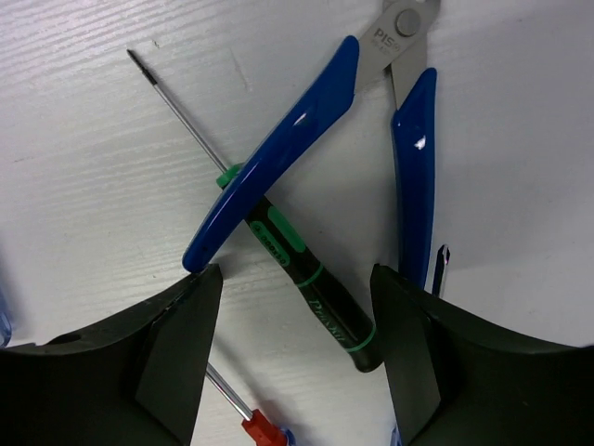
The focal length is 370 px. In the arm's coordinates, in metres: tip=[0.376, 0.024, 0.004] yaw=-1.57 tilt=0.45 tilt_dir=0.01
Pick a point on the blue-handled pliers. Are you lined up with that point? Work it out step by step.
Blue-handled pliers: pixel (278, 153)
Spot straight below the gripper: (294, 272)
Gap right in the picture ≈ -0.003 m
Gap up in the picture ≈ 0.052 m
Picture right, in the arm's axes = (cos(yaw), sin(yaw)) = (cos(-1.57), sin(-1.57)) = (0.001, -1.000)
Picture up, in the arm's axes = (-sin(yaw), cos(yaw)) = (1.000, 0.001)
Move = gap right × picture right + gap up × picture up = -0.003 × (0.001, -1.000) + 0.052 × (1.000, 0.001) = (0.052, 0.003) m
New position = tip + move = (0.376, 0.024) + (0.052, 0.003) = (0.428, 0.027) m
Distance to move = √(0.052² + 0.003²) = 0.052 m
Lined up (within 0.02 m)? 0.052 ≥ 0.02, so no
